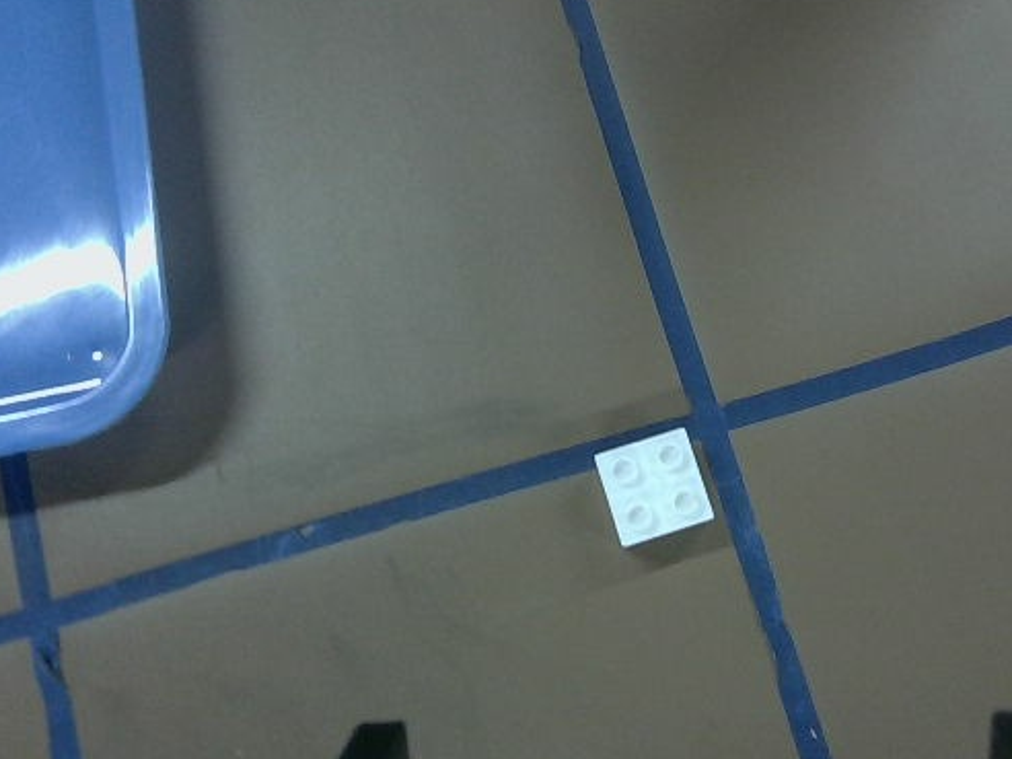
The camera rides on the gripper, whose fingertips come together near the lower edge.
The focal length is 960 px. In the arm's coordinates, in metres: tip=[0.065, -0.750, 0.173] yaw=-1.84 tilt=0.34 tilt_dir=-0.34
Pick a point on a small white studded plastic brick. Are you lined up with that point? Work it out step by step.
Small white studded plastic brick: at (653, 484)
Where the gripper would land: (651, 681)
Offset right in the image ~ 0.001 m
Offset up in the image ~ 0.063 m
Image right, in the arm's axes = (cos(yaw), sin(yaw)) = (cos(-1.84), sin(-1.84)) = (-0.266, -0.964)
Image up, in the arm's axes = (-sin(yaw), cos(yaw)) = (0.964, -0.266)
Move = offset right * image right + offset up * image up = 0.001 * (-0.266, -0.964) + 0.063 * (0.964, -0.266) = (0.060, -0.018) m
New position = tip + move = (0.065, -0.750) + (0.060, -0.018) = (0.125, -0.768) m
Distance to move = sqrt(0.060**2 + (-0.018)**2) = 0.063 m
Lined up (within 0.02 m)? 0.063 >= 0.02, so no
